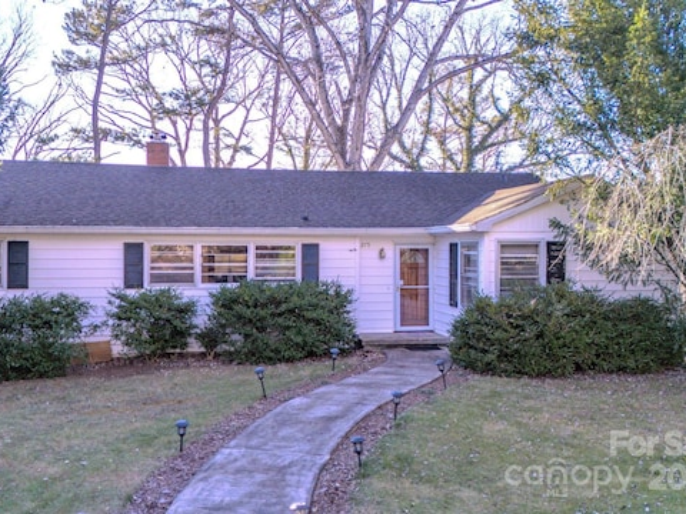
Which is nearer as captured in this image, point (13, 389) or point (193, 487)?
point (193, 487)

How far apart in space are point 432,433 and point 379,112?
66.9 ft

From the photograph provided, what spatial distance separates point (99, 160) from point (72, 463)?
17381 millimetres

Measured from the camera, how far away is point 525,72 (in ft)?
32.1

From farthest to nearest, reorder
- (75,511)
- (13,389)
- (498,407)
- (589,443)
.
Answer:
(13,389) > (498,407) > (589,443) > (75,511)

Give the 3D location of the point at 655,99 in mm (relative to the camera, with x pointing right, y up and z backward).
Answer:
(4131, 2099, -8226)

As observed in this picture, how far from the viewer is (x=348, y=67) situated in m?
19.4

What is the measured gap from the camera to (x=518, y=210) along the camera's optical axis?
10185 mm

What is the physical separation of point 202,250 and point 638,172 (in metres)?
7.12

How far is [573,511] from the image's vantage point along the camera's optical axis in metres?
4.28

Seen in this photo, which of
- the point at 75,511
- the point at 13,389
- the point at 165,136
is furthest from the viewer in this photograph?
the point at 165,136

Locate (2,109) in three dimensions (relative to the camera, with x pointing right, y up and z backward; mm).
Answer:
(-5079, 2206, -8519)

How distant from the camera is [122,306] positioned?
9580 mm

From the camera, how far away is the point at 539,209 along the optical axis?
33.9 ft

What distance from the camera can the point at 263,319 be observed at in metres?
9.67

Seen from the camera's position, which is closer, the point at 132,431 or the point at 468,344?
the point at 132,431

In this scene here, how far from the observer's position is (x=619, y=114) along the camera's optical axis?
879 centimetres

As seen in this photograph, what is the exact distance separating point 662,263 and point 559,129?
99.3 inches

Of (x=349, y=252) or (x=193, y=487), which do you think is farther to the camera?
(x=349, y=252)

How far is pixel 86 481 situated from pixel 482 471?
320cm

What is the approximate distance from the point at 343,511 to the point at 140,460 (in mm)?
1983

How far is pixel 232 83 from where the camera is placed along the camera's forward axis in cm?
2259

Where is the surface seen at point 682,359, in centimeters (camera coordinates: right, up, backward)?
(519, -157, -955)
